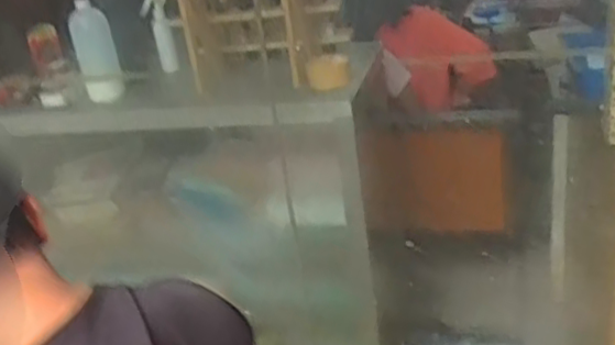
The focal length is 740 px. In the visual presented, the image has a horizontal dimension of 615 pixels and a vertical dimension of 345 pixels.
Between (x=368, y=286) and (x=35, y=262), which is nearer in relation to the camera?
(x=35, y=262)

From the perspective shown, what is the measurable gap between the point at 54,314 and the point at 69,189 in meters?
0.991

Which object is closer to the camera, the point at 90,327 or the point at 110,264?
the point at 90,327

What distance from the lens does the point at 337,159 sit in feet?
4.558

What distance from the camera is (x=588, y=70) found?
1.171 meters

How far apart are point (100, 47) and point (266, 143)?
1.181 feet

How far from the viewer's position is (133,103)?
148.1 centimetres

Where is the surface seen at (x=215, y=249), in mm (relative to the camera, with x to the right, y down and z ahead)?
(-200, 169, 1620)

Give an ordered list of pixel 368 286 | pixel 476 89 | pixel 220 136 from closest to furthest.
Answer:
1. pixel 220 136
2. pixel 368 286
3. pixel 476 89

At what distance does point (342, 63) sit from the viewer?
1.352m

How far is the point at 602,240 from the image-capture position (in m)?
1.294

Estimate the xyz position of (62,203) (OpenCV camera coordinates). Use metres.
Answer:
(-0.536, 0.069, 1.660)

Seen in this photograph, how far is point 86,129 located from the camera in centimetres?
152.0

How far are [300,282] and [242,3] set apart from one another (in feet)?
2.018

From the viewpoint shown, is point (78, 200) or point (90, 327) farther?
point (78, 200)

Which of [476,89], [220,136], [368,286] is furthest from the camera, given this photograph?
[476,89]

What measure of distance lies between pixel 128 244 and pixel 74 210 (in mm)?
137

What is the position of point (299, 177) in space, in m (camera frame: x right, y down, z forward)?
(-0.014, 0.009, 1.402)

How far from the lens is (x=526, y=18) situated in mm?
2094

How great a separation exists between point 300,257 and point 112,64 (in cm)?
53.9

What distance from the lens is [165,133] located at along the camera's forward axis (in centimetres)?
147.8

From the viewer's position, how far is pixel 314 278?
158.7 centimetres

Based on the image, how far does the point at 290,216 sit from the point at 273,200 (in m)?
0.049
